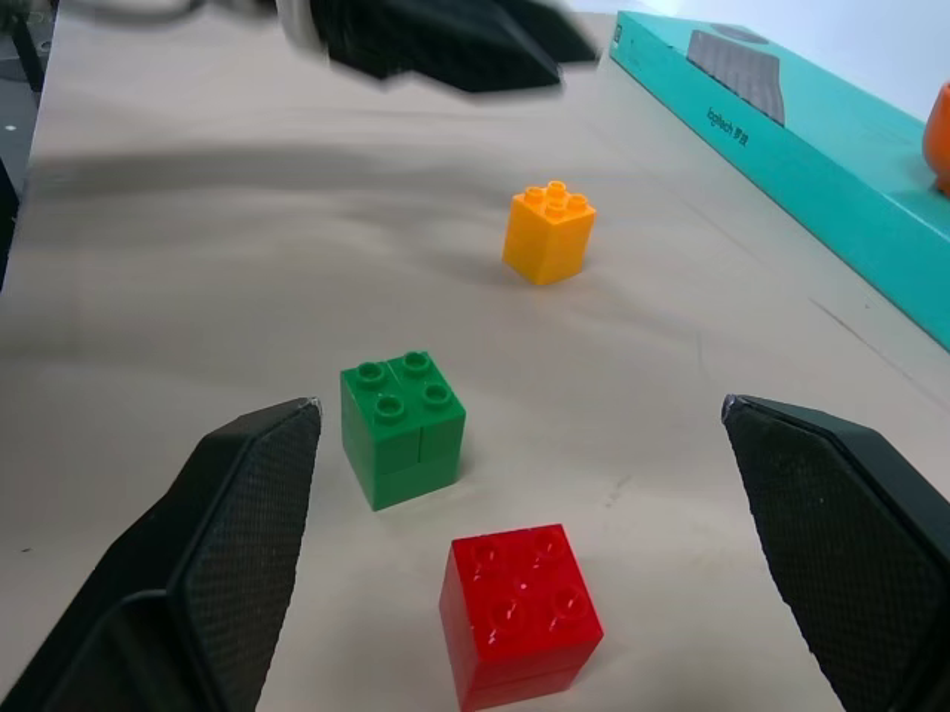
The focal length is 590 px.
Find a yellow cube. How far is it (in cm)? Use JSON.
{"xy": [548, 232], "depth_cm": 26.4}
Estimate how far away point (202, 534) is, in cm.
6.0
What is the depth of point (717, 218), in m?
0.366
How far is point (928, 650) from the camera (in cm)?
6.1
